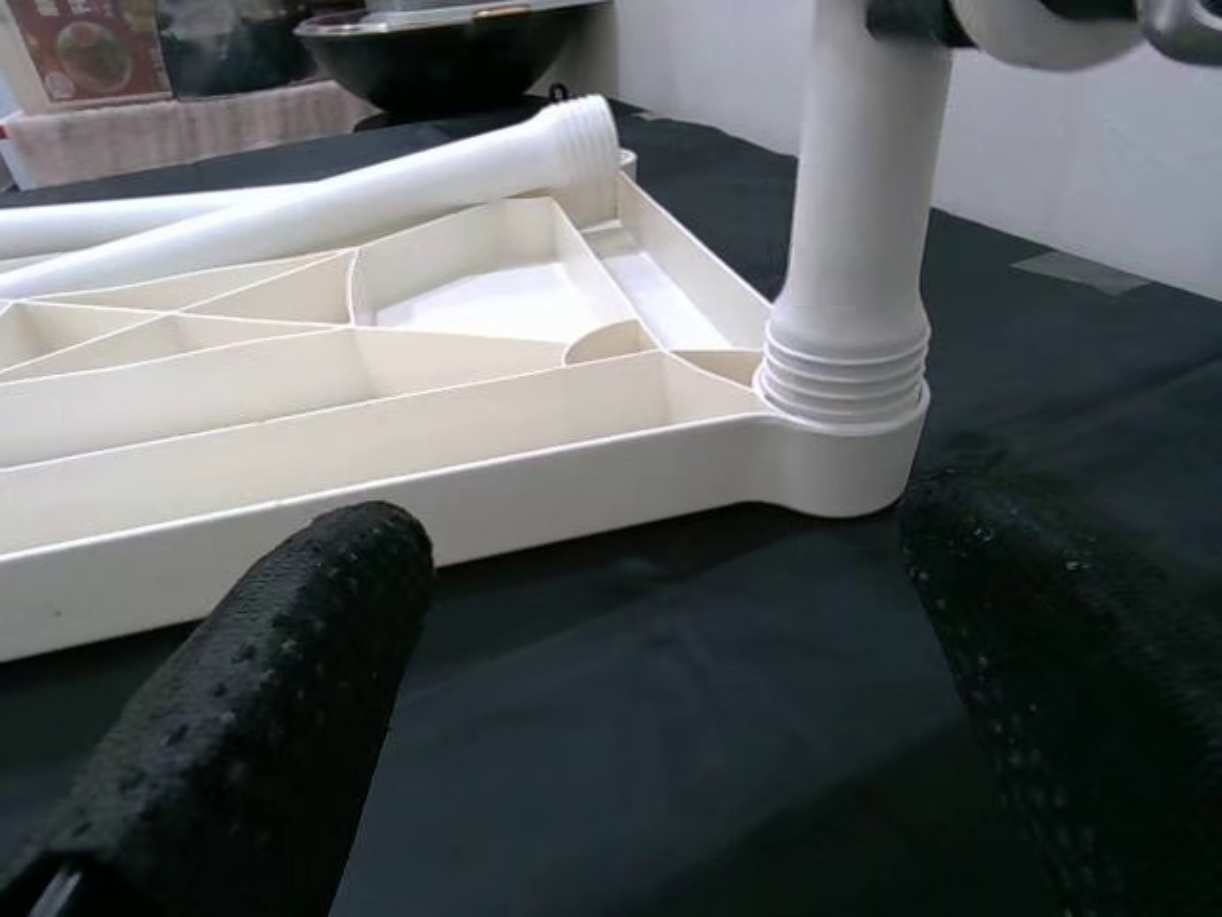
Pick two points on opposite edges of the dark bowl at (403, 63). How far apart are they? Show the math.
Real size ≈ 25.1 cm
Edge pixels: (322, 66), (555, 60)
Size in the image = sqrt((555 - 322)^2 + (66 - 60)^2) = 233 px
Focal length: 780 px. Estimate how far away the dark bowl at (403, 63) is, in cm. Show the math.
Distance from the camera = focal length * real size / size in the image = 780 * 25.1 / 233 = 84.0 cm
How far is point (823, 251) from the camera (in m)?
0.222
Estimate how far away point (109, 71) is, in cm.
92.7
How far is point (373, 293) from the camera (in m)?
0.401
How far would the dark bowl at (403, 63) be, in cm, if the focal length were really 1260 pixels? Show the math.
Distance from the camera = focal length * real size / size in the image = 1260 * 25.1 / 233 = 135.7 cm
